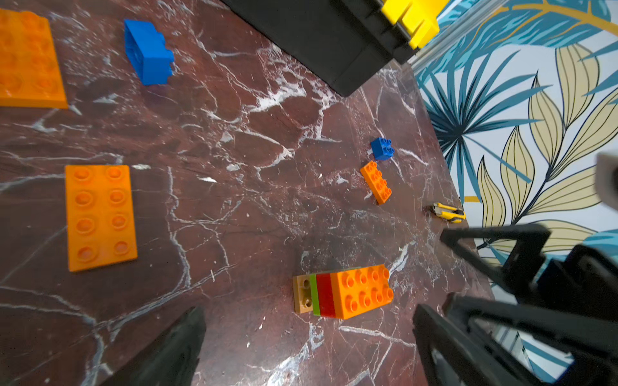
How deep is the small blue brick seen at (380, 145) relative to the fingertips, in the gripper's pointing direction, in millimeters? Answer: I'd say 226mm.
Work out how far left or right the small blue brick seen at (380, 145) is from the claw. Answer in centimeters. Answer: About 9.9cm to the right.
